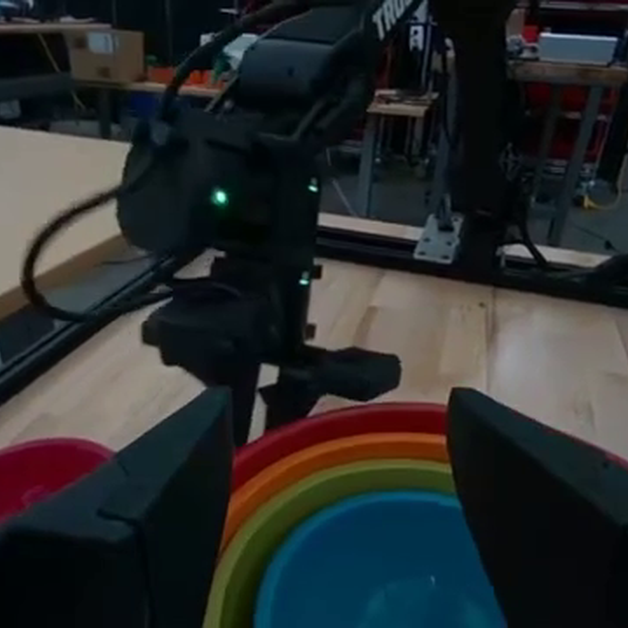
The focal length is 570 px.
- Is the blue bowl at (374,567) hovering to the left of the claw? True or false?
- False
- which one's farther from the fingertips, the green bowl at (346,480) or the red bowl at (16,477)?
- The red bowl
